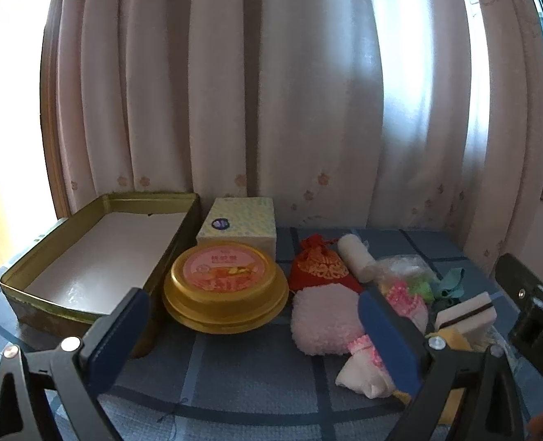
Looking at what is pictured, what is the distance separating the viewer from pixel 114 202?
1.324 feet

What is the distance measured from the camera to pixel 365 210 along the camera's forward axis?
1.379ft

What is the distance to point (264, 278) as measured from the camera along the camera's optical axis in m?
0.215

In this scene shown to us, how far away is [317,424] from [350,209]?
0.344m

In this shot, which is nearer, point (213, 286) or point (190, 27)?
point (213, 286)

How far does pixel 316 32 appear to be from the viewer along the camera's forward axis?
10.95 inches

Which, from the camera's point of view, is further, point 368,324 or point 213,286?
point 213,286

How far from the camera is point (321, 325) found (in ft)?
0.638

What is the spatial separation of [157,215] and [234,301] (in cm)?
29.4

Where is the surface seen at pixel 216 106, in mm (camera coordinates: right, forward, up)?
(-77, 325, 163)

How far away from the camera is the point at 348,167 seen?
0.381 m

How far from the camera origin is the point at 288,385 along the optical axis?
169 mm

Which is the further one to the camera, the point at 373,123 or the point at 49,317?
the point at 373,123

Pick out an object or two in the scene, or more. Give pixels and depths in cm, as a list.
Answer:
- open gold tin box (56, 299): 19.9 cm
- pink lid (224, 287): 20.0 cm
- tissue box (240, 221): 31.0 cm
- pink fluffy puff (322, 318): 20.1 cm
- red embroidered pouch (318, 266): 26.6 cm
- white gauze roll (355, 256): 30.5 cm

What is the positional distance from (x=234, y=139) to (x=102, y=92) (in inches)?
9.43

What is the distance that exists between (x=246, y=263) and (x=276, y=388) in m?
0.118

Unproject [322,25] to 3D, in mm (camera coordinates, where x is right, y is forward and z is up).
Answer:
(78, 271, 276)

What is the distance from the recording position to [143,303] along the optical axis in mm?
90
